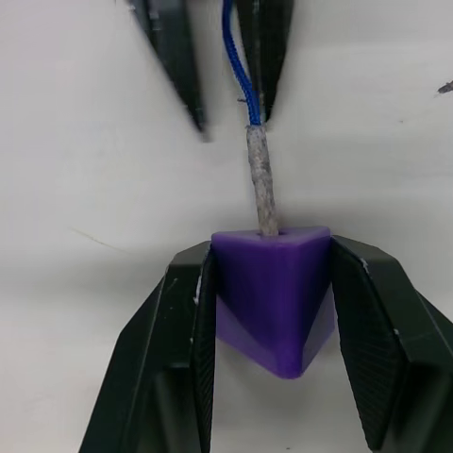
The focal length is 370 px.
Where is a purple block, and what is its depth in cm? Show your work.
Location: (276, 310)
Edges: (270, 238), (278, 375)
Apparent span = √((278 - 270)² + (375 - 238)²) = 137 px
Actual span ≈ 3.0 cm
Depth = focal length × actual span / apparent span = 370 × 3.0 / 137 = 8.1 cm
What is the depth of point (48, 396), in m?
0.101
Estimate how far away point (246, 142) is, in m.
0.108
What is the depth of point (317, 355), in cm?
9.5
